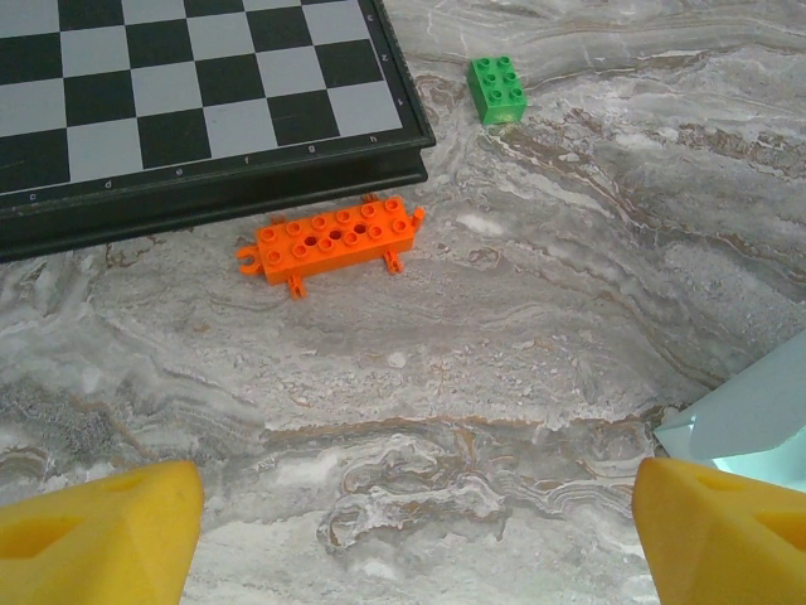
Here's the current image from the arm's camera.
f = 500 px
Look at the orange studded brick @ (295,251): is the small green brick @ (499,97) to its left or its right in the photo? -> right
Compared to the black-and-white checkerboard @ (121,88), does the orange studded brick @ (295,251) lie to the left or the right in this wrist-camera image? -> right
in the photo, does the small green brick @ (499,97) have to go down or up to get to the orange studded brick @ (295,251)? -> down
Which vertical direction, in this photo, should the gripper move to put distance between itself and the black-and-white checkerboard @ (121,88)? -> down
